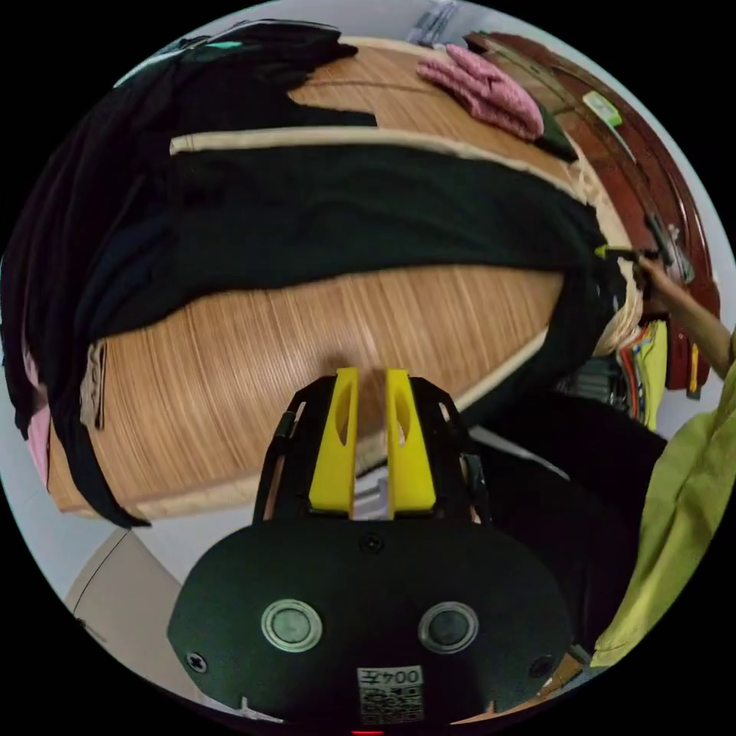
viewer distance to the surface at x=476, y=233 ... 27 centimeters.
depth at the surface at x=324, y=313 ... 24 centimeters.
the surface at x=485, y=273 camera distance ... 28 centimeters.
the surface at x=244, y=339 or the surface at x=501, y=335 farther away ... The surface at x=501, y=335.
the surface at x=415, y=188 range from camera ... 24 centimeters.
